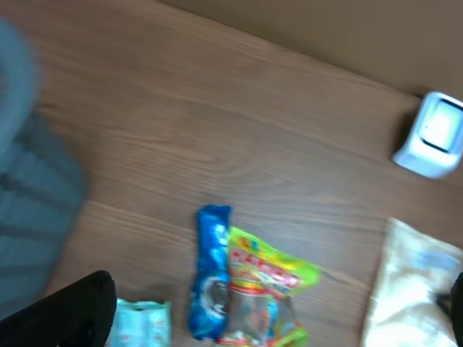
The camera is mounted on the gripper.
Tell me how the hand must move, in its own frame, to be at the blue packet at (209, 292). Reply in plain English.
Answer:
9.7 centimetres left, 26.4 centimetres down and 25.4 centimetres forward in the hand's frame.
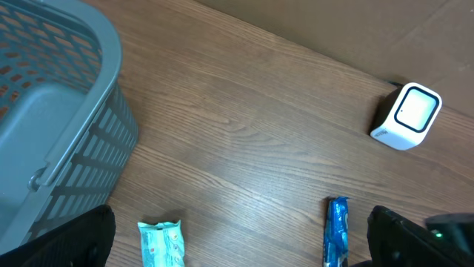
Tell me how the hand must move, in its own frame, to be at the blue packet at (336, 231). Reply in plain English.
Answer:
18.7 centimetres right, 29.3 centimetres down and 25.8 centimetres forward in the hand's frame.
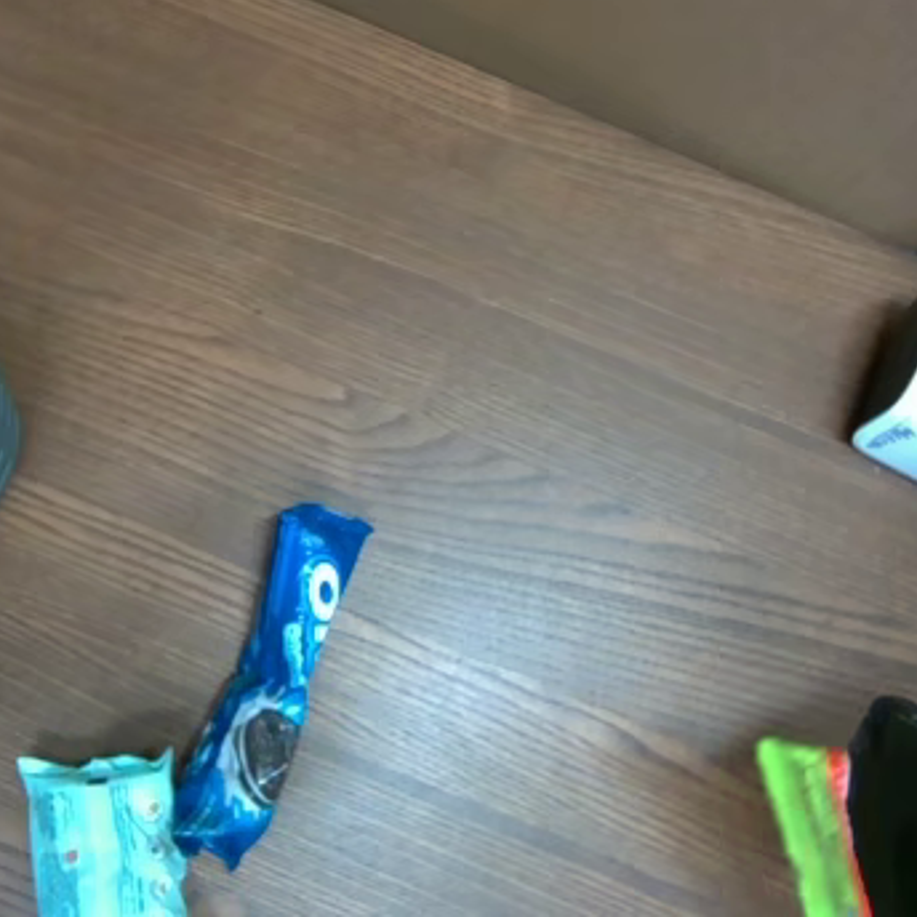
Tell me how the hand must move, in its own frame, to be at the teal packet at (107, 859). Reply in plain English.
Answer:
13.1 centimetres left, 28.6 centimetres down and 20.8 centimetres forward in the hand's frame.
